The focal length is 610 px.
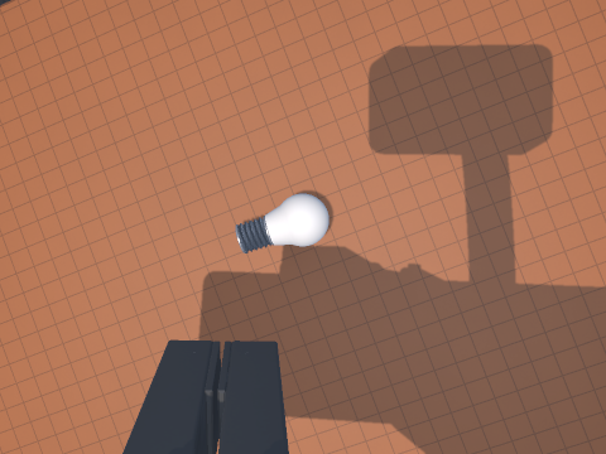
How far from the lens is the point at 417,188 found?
0.765 feet

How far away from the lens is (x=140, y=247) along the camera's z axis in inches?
9.53

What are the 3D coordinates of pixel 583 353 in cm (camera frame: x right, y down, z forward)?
(10.3, 4.7, 23.0)

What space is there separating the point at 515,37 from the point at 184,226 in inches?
5.69

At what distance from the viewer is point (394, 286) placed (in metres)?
0.23

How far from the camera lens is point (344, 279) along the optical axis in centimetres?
23.6

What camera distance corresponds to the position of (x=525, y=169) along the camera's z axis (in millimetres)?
230

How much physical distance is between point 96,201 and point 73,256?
25mm

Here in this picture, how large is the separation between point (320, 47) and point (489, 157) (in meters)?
0.08

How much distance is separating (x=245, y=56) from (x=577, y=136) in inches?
5.04

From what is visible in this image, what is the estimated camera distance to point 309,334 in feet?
0.78

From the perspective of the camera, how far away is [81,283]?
24.4 centimetres

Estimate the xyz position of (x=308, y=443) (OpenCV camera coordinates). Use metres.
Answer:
(0.002, 0.085, 0.238)

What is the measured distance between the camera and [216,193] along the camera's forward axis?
0.24 m
